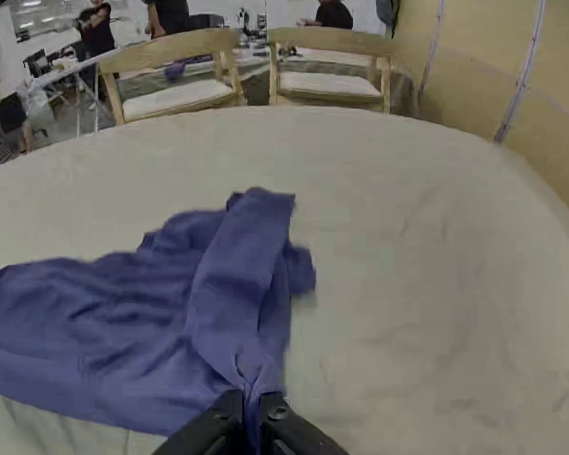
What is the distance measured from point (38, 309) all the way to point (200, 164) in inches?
13.56

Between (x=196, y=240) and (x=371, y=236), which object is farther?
(x=371, y=236)

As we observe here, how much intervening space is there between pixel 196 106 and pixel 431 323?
3.514 ft

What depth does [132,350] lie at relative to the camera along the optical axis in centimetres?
16.9

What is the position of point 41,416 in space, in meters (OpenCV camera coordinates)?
(-0.238, 0.172, 0.139)

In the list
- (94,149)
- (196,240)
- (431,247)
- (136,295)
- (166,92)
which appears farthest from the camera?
(166,92)

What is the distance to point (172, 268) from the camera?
0.223 metres

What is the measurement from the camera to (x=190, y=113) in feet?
2.230

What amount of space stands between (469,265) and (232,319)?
12.48 inches

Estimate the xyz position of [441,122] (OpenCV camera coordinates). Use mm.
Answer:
(1043, -737, 1551)

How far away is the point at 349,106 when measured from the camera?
113.9cm

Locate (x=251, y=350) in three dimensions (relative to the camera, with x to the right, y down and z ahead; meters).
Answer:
(-0.023, 0.086, 0.175)

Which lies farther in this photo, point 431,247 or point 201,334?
point 431,247

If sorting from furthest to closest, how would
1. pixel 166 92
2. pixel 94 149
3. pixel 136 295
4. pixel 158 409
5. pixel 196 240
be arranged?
pixel 166 92 > pixel 94 149 > pixel 196 240 > pixel 136 295 > pixel 158 409

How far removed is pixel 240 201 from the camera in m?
0.299

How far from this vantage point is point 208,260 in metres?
0.205

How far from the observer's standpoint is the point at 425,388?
0.194 meters

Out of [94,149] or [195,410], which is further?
[94,149]

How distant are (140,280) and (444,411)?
1.001ft

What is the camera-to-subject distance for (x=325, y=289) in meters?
0.271

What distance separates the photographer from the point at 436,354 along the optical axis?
0.219 metres

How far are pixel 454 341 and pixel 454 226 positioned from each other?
19.6cm

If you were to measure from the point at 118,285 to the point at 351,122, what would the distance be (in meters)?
0.620
